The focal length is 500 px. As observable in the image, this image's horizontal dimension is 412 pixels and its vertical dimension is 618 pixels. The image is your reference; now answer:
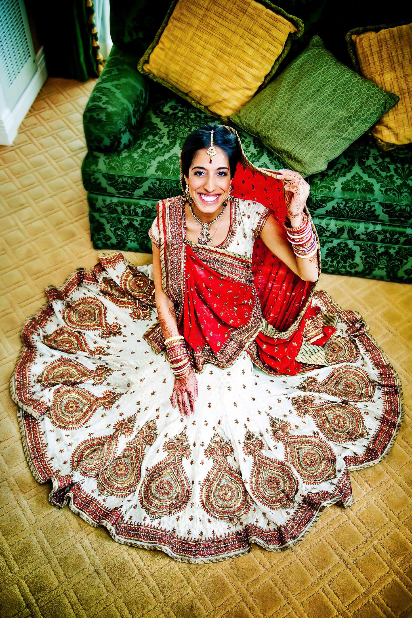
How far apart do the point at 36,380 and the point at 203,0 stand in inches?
73.5

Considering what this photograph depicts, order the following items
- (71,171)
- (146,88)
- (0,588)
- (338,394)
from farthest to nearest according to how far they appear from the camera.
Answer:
(71,171) → (146,88) → (338,394) → (0,588)

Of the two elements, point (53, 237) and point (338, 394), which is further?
point (53, 237)

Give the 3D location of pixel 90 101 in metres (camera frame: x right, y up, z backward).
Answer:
(-0.53, 0.96, -2.32)

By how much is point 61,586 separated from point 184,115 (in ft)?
6.86

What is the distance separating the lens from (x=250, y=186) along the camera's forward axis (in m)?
1.72

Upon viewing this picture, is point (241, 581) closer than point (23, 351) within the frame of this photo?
Yes

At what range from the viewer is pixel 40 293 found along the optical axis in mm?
2420

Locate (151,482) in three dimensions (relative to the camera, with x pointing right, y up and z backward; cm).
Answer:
(-19, -61, -176)

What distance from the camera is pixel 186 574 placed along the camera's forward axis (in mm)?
1651

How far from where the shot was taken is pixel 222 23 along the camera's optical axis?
2.31 meters

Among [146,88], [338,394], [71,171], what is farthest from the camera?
[71,171]

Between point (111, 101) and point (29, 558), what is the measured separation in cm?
190

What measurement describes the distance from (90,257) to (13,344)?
0.61 metres

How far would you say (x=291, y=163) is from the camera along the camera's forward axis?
2277 mm

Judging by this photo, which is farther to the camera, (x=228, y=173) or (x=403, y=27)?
(x=403, y=27)

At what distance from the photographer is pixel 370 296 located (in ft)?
8.16

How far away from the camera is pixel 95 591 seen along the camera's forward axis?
1.61 meters

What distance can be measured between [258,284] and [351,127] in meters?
0.94

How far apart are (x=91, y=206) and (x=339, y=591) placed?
1.90 meters

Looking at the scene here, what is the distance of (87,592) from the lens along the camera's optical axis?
1607 millimetres

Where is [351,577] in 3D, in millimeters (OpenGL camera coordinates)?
(489, -901, -1678)

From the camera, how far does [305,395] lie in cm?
201
